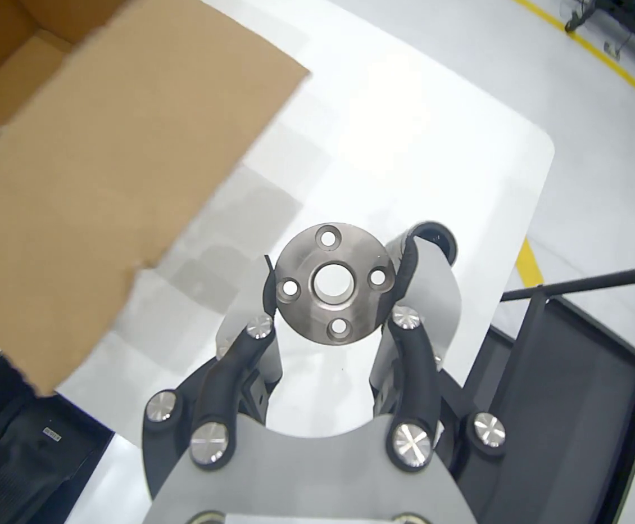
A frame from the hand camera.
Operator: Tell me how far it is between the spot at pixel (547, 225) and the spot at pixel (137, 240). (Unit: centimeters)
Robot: Best guess: 146.3 cm.
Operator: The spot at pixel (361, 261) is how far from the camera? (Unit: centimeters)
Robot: 11.7 cm.
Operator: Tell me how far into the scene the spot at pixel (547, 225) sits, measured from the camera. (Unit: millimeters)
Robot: 1097 mm, roughly.
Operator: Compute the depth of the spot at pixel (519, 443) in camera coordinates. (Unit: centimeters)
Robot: Its depth is about 47.0 cm.
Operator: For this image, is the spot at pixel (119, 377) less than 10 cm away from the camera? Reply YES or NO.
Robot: NO
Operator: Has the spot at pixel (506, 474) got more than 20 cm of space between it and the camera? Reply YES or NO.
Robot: YES
